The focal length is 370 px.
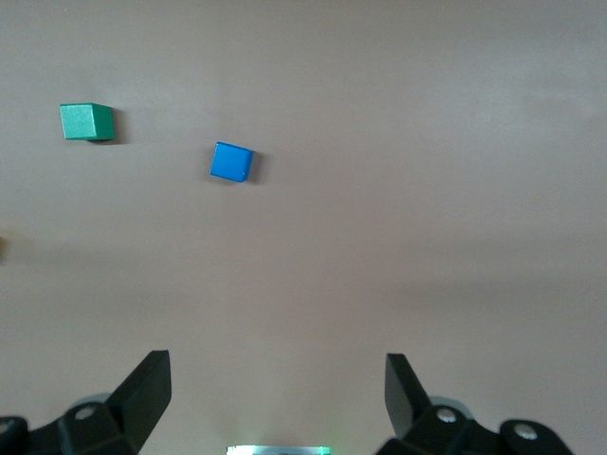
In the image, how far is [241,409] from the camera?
671mm

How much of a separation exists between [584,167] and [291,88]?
47.6 cm

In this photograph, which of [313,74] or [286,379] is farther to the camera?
[286,379]

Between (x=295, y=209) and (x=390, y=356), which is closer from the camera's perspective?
(x=390, y=356)

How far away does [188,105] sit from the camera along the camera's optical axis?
0.564 m

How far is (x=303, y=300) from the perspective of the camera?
0.626m

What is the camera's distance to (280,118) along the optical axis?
0.566 meters

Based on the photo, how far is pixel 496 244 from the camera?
60.0 centimetres

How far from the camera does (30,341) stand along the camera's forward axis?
0.649m

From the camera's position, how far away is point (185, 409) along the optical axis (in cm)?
67.3

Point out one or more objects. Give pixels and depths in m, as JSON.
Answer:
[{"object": "green cube", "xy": [86, 122], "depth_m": 0.524}, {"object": "blue cube", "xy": [232, 161], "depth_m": 0.535}]

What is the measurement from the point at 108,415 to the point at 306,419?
2.099ft

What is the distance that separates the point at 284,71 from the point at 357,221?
257 mm

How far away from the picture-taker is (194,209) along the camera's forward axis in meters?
0.597

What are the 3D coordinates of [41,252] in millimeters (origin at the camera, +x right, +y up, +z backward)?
(-448, -40, -615)

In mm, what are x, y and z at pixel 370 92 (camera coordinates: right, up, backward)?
(98, 208, -556)

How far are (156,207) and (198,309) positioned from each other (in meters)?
0.188

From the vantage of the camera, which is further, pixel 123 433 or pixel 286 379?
pixel 286 379
